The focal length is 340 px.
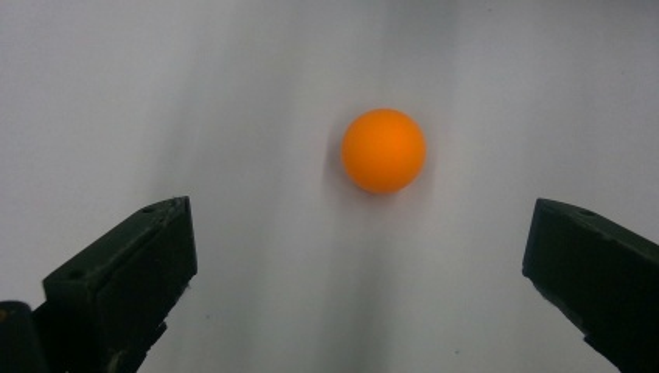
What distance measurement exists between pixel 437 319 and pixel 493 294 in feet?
0.101

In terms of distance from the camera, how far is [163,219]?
0.073 m

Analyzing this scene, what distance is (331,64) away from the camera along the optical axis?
19.9 centimetres

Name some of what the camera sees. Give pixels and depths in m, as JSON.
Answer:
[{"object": "ball", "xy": [383, 149], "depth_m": 0.149}]

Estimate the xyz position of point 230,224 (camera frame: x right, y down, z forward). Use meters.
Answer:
(-0.055, 0.021, 0.188)

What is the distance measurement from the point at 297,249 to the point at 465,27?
0.522 ft

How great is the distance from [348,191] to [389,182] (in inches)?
1.39

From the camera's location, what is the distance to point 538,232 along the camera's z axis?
8.3 centimetres

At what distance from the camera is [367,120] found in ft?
0.511

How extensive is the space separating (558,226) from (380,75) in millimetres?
141

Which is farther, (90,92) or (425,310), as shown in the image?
(90,92)

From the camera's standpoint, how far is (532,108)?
183 mm

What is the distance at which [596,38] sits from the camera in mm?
186

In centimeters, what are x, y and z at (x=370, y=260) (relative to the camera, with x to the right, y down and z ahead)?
(2.2, 3.9, 17.7)

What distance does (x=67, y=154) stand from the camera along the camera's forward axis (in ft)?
0.668

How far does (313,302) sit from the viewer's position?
6.94 inches

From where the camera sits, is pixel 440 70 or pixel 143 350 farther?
pixel 440 70

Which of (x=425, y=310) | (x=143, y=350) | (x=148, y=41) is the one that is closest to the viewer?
(x=143, y=350)
